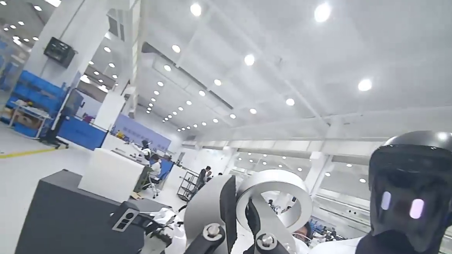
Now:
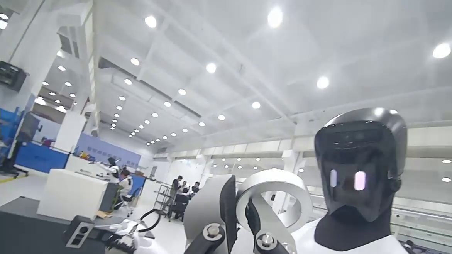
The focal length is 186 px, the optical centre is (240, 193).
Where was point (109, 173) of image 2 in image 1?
[141, 155]
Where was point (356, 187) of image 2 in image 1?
[411, 215]
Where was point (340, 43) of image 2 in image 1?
[390, 46]
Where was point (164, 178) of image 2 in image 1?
[190, 165]
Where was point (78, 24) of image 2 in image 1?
[126, 7]
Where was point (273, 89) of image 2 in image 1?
[311, 87]
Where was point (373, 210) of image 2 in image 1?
[425, 241]
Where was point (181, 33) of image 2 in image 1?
[225, 23]
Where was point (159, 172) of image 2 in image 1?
[186, 159]
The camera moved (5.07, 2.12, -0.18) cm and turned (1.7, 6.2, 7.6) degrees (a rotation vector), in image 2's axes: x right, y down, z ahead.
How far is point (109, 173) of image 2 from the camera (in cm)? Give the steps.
Same point in image 1: (141, 155)
Lens distortion: too large to triangulate
Estimated depth ≈ 403.7 cm
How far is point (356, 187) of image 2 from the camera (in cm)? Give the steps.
Same point in image 1: (411, 215)
Lens distortion: too large to triangulate
Estimated depth ≈ 35.7 cm
